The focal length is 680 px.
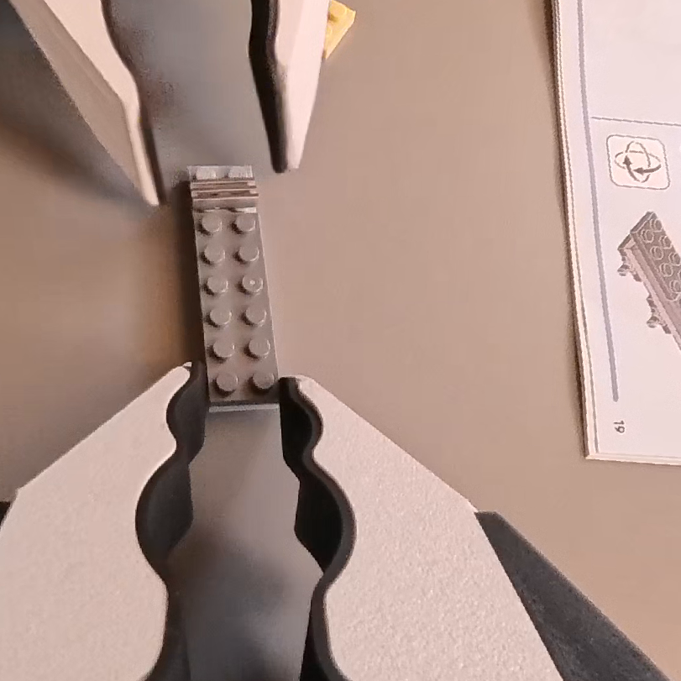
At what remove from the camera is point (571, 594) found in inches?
3.30

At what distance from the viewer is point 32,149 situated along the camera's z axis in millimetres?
173

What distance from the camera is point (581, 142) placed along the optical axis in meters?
0.20

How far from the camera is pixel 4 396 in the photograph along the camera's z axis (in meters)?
0.15

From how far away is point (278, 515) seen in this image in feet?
0.48

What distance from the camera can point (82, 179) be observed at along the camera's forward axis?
17.2 centimetres

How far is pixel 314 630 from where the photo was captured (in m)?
0.07

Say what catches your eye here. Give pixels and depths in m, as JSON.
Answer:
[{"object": "grille tile", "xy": [220, 185], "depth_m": 0.172}]

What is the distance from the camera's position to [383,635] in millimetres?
74
